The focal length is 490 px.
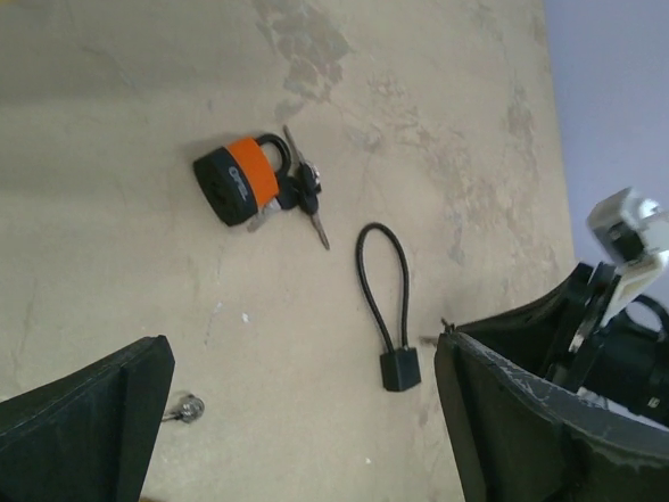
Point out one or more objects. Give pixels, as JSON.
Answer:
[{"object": "cable lock", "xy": [389, 314]}]

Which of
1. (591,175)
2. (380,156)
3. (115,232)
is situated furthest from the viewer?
(591,175)

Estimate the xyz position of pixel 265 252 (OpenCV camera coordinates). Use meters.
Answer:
(-0.047, 0.001, 0.330)

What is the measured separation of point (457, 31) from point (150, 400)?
21.48 inches

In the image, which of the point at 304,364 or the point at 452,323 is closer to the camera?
the point at 304,364

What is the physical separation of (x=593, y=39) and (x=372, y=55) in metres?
0.509

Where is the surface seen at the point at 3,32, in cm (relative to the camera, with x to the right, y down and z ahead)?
(-15.7, -10.4, 23.0)

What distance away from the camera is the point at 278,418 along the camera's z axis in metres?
0.325

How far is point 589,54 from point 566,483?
84.8 centimetres

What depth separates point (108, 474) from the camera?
0.105 m

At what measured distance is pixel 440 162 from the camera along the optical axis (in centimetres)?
50.2

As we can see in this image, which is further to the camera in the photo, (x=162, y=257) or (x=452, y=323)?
(x=452, y=323)

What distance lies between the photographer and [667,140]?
2.305 feet

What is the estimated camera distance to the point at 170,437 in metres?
0.270

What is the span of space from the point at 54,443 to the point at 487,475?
0.288ft

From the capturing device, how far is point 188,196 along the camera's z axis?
0.960 feet

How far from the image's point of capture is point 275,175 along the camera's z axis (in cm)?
33.4

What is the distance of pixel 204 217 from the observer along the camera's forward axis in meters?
0.299
